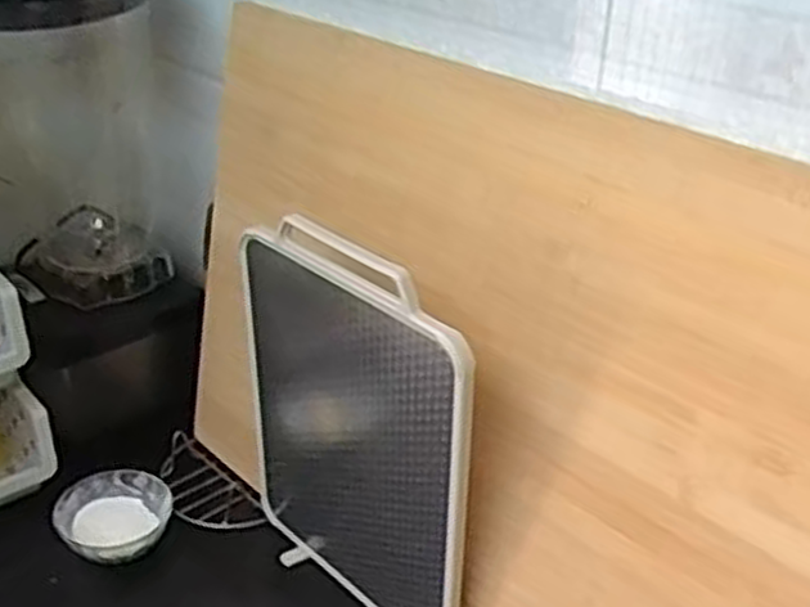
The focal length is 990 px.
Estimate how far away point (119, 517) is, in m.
1.026
